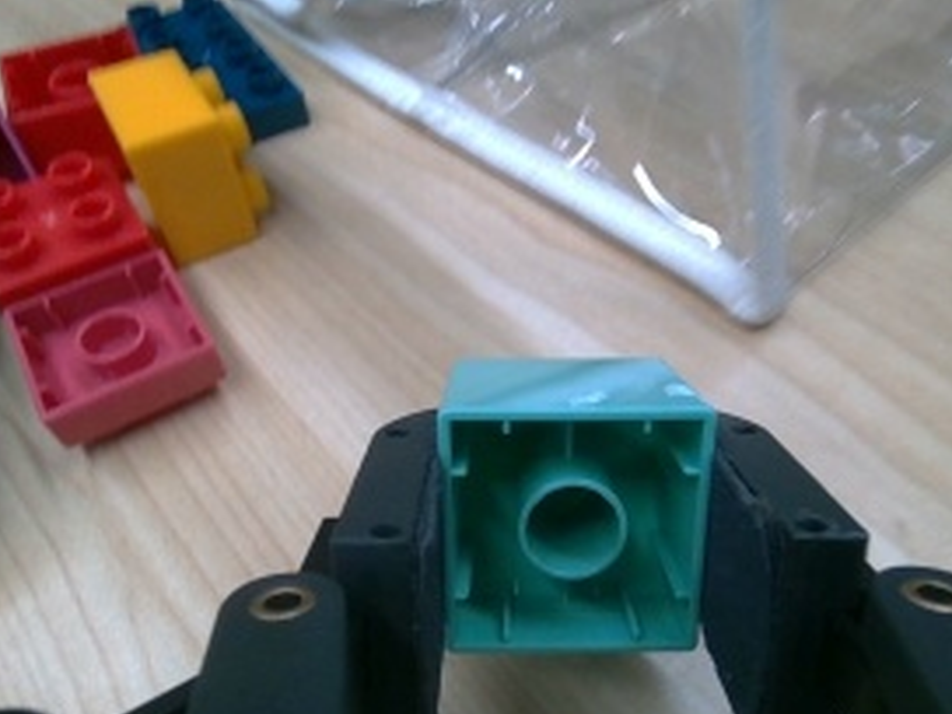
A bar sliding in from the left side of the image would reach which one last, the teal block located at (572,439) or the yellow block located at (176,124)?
the teal block

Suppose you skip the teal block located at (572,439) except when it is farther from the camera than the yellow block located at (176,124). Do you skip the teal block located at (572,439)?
yes

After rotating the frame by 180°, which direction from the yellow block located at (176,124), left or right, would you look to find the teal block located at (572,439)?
left

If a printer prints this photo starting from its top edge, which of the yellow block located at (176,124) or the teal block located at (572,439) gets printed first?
the yellow block

